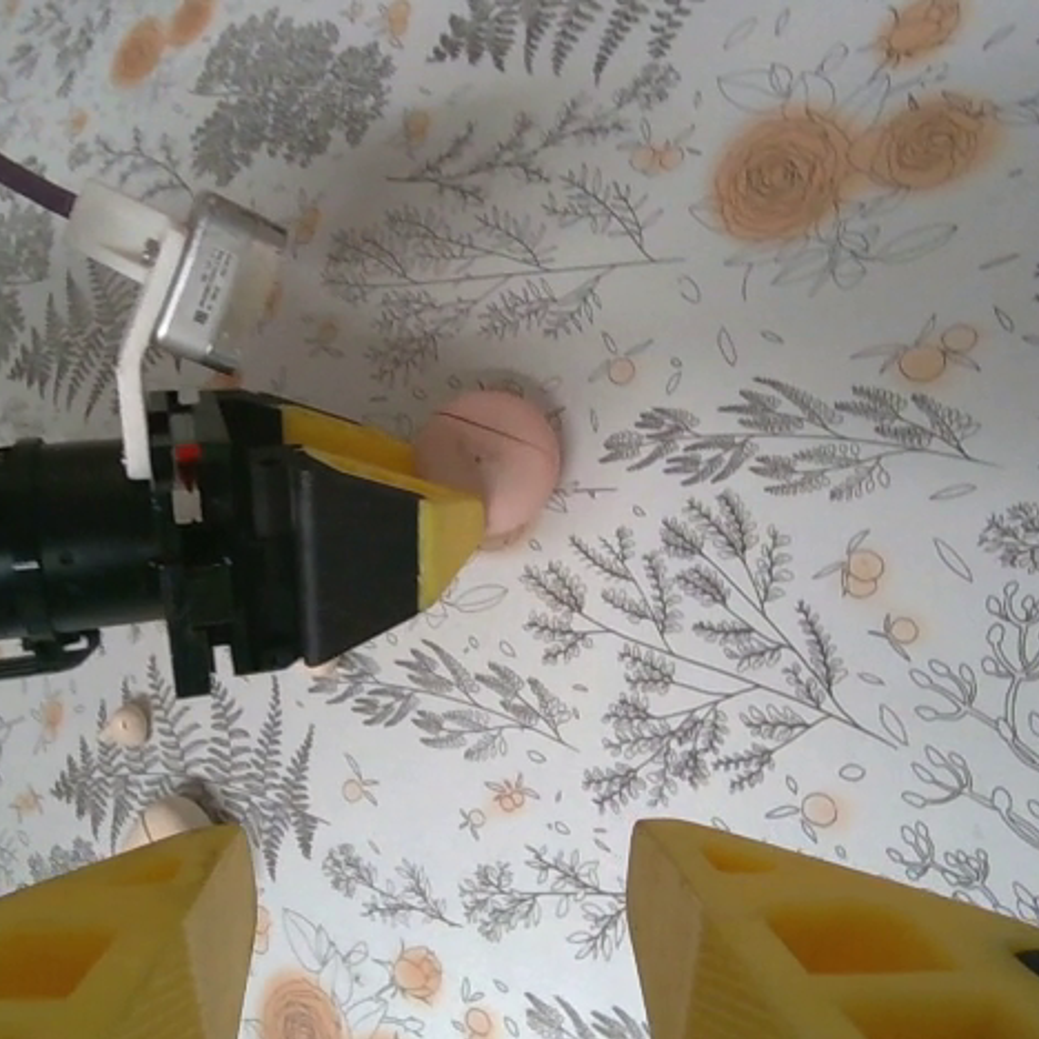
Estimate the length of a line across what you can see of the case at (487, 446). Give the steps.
Actual size ≈ 5.0 cm
Opposite edges: (449, 402), (543, 509)
Size in pixels = √((543 − 449)² + (509 − 402)²) = 142 px
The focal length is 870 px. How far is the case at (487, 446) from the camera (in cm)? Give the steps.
Distance from the camera = focal length × actual size / size in pixels = 870 × 5.0 / 142 = 30.6 cm
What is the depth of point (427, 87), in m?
0.360
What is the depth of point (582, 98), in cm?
31.9
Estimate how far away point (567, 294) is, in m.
0.309
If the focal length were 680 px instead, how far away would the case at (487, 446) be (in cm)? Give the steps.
Distance from the camera = focal length × actual size / size in pixels = 680 × 5.0 / 142 = 23.9 cm
